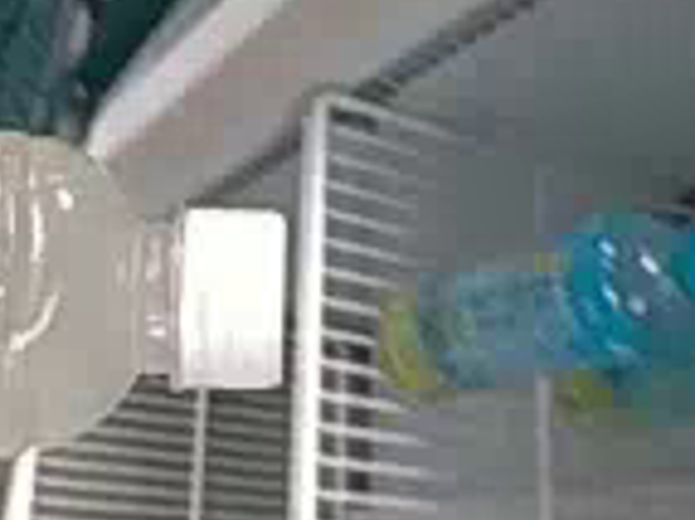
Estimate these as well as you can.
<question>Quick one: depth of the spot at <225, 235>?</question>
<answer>6.4 inches</answer>
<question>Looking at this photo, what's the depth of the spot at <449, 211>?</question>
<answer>26.1 inches</answer>
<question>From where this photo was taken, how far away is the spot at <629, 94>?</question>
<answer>24.0 inches</answer>
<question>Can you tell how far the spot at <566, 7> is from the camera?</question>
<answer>20.7 inches</answer>
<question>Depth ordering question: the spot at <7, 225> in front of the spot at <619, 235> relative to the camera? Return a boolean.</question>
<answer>True</answer>
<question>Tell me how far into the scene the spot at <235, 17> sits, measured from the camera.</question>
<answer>22.8 inches</answer>
